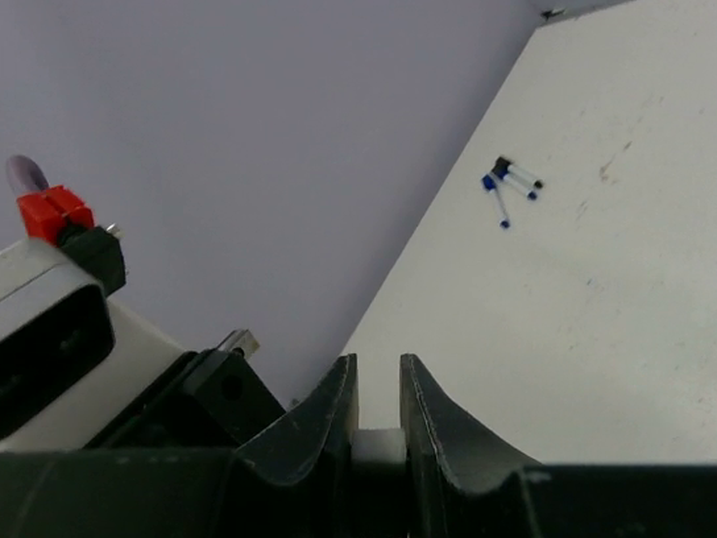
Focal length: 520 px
Input: Determine whether pixel (197, 13) or pixel (222, 326) is closer to the camera.
1: pixel (197, 13)
2: pixel (222, 326)
Output: 1
Input: If you measured straight from pixel (197, 13) to pixel (625, 322) with a ruler, what would you get?
1: 8 inches
2: 14 inches
3: 24 inches
4: 5 inches
Output: 3
Input: What is the distance between pixel (195, 218) and pixel (258, 116), measured point to point?
1: 11 inches
2: 6 inches
Output: 2
Input: Estimate the distance that separates pixel (222, 326) and pixel (365, 462).
1: 6 inches
2: 28 inches
3: 13 inches
Output: 2
Input: Find out if pixel (625, 322) is farther than 28 inches from the camera
1: No
2: Yes
Output: 1
Input: Which lies at the greater depth: pixel (365, 462) or pixel (258, 116)?
1: pixel (258, 116)
2: pixel (365, 462)
Output: 1
Input: Is pixel (195, 218) nearer than 63 inches to the camera or not?
1: No
2: Yes
Output: 2
